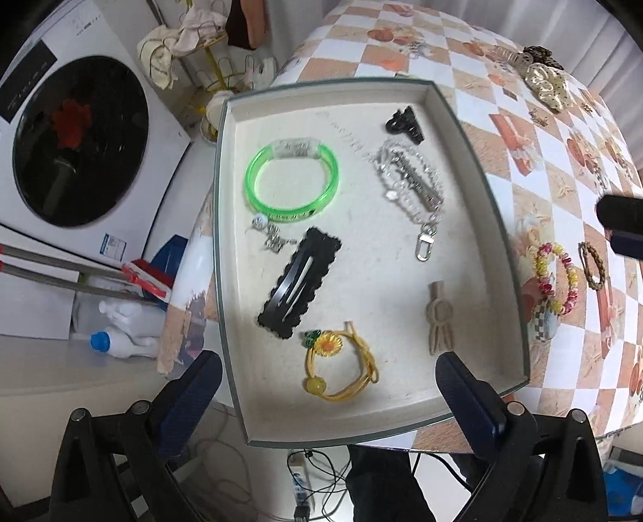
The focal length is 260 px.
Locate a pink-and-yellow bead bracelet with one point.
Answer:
(556, 278)

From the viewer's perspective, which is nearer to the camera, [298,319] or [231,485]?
[298,319]

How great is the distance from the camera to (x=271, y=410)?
0.548 feet

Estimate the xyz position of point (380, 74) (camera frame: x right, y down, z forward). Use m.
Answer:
(0.070, -0.231, 0.250)

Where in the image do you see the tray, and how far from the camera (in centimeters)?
(485, 194), 17.3 centimeters

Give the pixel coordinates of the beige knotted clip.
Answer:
[439, 320]

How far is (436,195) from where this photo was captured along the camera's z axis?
20.0 cm

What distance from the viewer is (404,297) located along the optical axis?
181mm

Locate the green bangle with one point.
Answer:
(290, 182)

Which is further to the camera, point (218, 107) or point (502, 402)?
point (218, 107)

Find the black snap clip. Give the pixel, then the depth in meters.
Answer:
(299, 282), 0.184 meters

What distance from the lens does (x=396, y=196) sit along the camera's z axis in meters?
0.200

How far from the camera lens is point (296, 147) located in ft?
0.673

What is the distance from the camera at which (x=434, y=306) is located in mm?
178

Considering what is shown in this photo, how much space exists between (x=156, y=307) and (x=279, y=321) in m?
0.694

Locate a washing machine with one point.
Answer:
(75, 140)

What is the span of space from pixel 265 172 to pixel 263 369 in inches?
6.38

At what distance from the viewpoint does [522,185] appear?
20.5 centimetres

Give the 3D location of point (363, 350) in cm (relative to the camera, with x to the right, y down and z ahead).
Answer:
(2.9, 6.3, 17.1)

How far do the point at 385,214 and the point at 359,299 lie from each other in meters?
0.070

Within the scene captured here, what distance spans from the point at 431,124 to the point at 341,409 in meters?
0.274

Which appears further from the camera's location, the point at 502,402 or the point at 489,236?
the point at 489,236

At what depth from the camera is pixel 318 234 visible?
18.9cm
